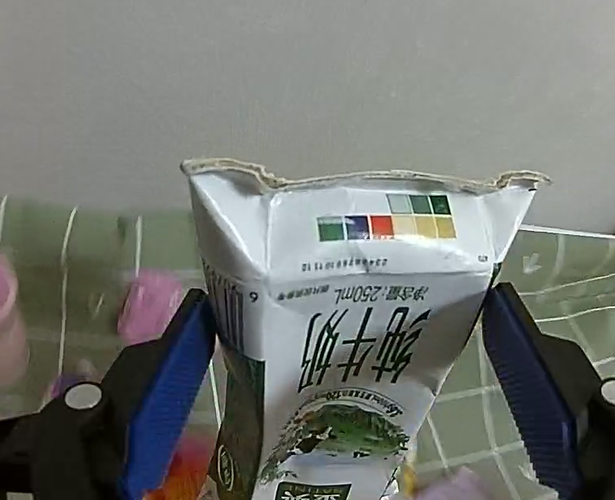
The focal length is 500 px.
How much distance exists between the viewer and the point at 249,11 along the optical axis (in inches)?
8.48

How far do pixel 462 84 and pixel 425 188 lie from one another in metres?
0.191

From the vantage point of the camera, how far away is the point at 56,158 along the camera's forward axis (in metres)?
0.256

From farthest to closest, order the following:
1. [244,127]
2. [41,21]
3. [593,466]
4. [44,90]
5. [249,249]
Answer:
[244,127], [44,90], [41,21], [249,249], [593,466]

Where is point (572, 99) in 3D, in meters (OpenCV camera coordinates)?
(0.175, -0.095, 0.285)

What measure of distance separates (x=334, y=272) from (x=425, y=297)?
2.2cm

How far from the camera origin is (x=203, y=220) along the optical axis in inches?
3.95

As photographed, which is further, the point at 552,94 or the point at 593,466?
the point at 552,94

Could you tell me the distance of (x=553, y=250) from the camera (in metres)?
0.329

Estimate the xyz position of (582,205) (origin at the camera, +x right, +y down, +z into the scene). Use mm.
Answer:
(226, -32, 366)

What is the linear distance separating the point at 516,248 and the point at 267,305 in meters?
0.275

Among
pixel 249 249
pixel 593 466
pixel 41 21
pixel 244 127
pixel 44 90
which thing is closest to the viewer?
pixel 593 466

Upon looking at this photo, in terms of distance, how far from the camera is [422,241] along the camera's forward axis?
0.323 feet

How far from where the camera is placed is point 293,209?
0.099 meters

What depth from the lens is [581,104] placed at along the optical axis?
0.950 ft

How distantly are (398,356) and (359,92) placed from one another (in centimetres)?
18.3

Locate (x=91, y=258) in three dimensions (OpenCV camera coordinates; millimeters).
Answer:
(-135, 9, 293)

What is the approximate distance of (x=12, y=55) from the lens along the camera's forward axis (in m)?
0.204

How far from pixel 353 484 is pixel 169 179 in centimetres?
19.9

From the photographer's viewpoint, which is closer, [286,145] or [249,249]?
[249,249]

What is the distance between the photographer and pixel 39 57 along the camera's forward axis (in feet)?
0.686

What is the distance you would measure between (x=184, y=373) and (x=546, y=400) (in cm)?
7.2

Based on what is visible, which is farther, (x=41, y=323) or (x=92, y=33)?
(x=41, y=323)
